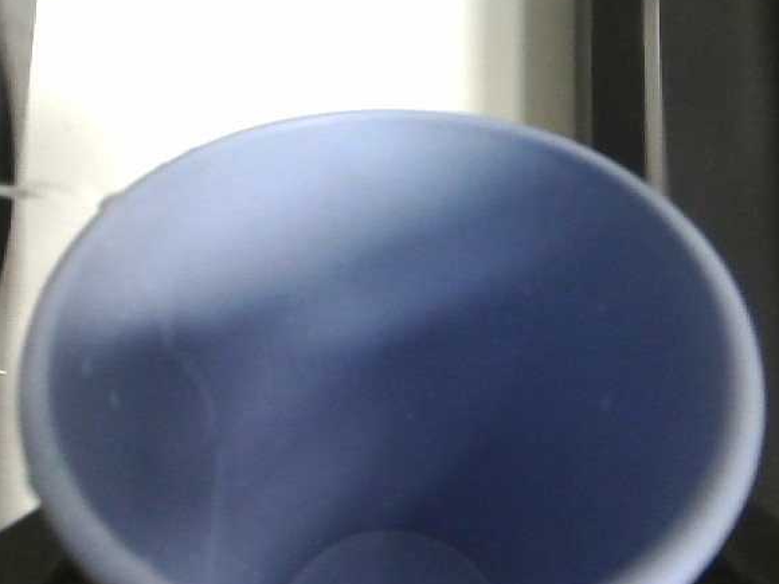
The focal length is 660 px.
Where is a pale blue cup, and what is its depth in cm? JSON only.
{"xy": [398, 363], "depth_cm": 13.6}
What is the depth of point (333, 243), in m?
0.12
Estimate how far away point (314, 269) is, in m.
0.12
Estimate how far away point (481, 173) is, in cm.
11.7
